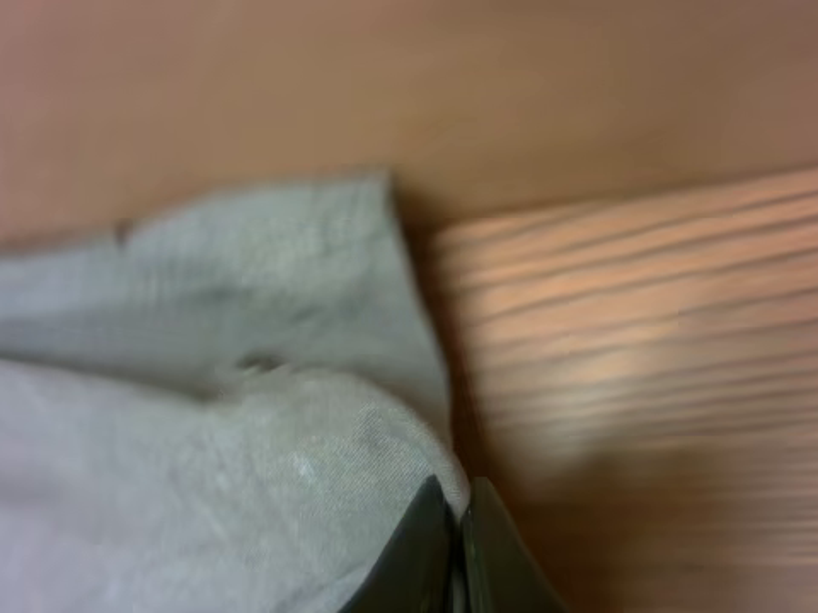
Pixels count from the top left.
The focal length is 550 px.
gripper pushed 0.12 m where it points... still short of the grey cloth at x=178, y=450? Yes or no?
no
Need the left-right offset of the grey cloth wrt the fingertips. In m, please. Tell me briefly.
Maybe 0.097 m to the left.
